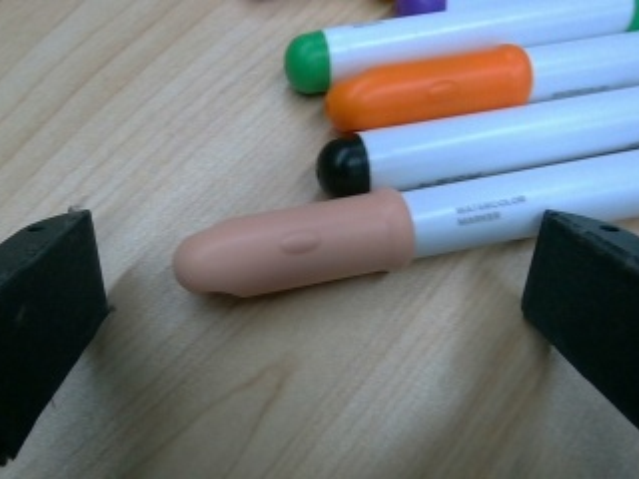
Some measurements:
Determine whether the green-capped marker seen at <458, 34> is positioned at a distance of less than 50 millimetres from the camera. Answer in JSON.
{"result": false}
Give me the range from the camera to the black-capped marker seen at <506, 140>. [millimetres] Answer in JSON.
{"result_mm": 98}
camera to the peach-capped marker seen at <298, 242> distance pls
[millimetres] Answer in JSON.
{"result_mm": 83}
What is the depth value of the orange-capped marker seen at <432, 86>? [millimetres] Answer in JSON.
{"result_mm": 101}
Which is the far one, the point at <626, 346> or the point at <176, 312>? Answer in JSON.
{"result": "point at <176, 312>"}
